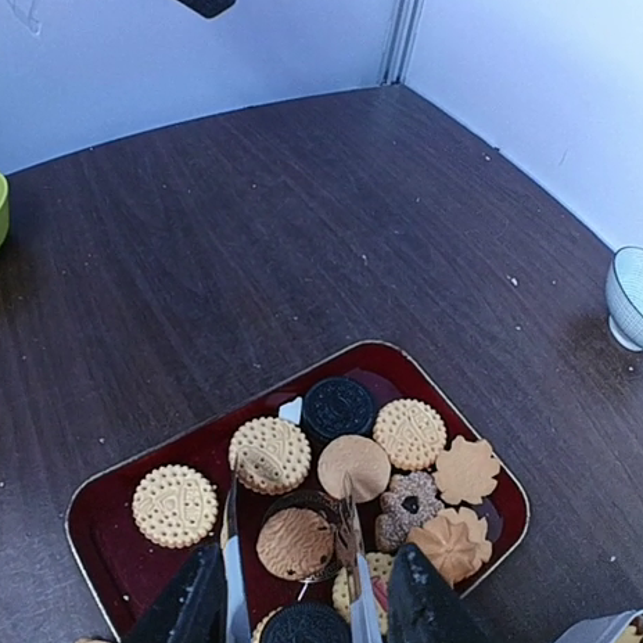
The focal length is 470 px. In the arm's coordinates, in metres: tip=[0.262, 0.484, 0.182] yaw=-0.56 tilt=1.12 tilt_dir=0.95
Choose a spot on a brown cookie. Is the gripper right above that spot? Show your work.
Brown cookie: pixel (295, 546)
Where the gripper would land: (276, 611)
Error right in the image ≈ 0.011 m
Error up in the image ≈ 0.039 m
Image right, in the arm's axes = (cos(yaw), sin(yaw)) = (cos(-0.56), sin(-0.56)) = (0.847, -0.531)
Image up, in the arm's axes = (-sin(yaw), cos(yaw)) = (0.531, 0.847)
Move = error right × image right + error up × image up = 0.011 × (0.847, -0.531) + 0.039 × (0.531, 0.847) = (0.030, 0.027) m
Target = tip + move = (0.262, 0.484) + (0.030, 0.027) = (0.292, 0.511) m
Length of the move = √(0.030² + 0.027²) = 0.040 m
Lined up (within 0.02 m)? 0.040 ≥ 0.02, so no
